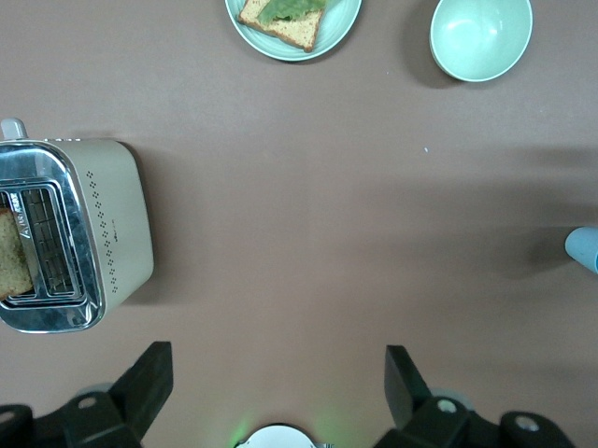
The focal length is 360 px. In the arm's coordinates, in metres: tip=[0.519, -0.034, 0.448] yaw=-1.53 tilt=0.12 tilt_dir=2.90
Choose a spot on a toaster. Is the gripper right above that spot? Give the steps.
Toaster: at (71, 191)
Where the gripper would land: (304, 210)
Offset right in the picture ≈ -0.276 m
Offset up in the picture ≈ 0.054 m
Picture right, in the arm's axes = (cos(yaw), sin(yaw)) = (cos(-1.53), sin(-1.53)) = (0.041, -0.999)
Picture up, in the arm's axes = (-sin(yaw), cos(yaw)) = (0.999, 0.041)
Move = offset right * picture right + offset up * picture up = -0.276 * (0.041, -0.999) + 0.054 * (0.999, 0.041) = (0.043, 0.278) m
Goal = tip + move = (0.519, -0.034) + (0.043, 0.278) = (0.562, 0.244) m
Length of the move = sqrt(0.043^2 + 0.278^2) = 0.281 m
Lined up (within 0.02 m)? 0.281 >= 0.02, so no
